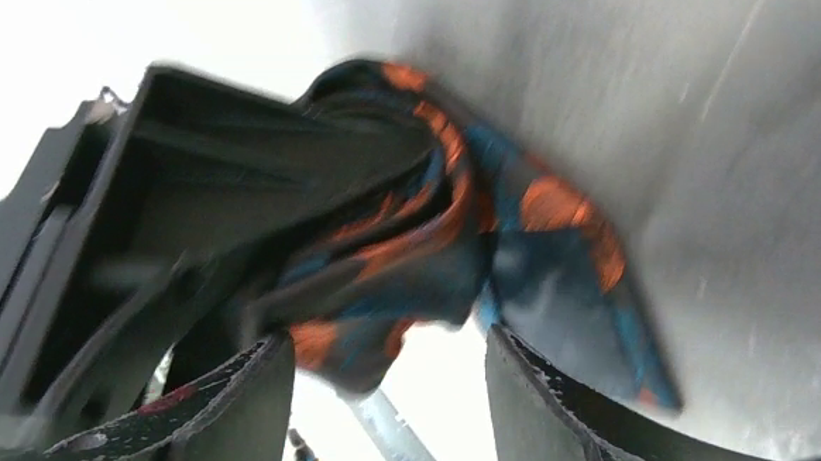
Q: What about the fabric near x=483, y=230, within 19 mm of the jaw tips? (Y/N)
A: N
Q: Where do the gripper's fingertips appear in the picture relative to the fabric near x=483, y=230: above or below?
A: below
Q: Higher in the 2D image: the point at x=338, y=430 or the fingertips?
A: the fingertips
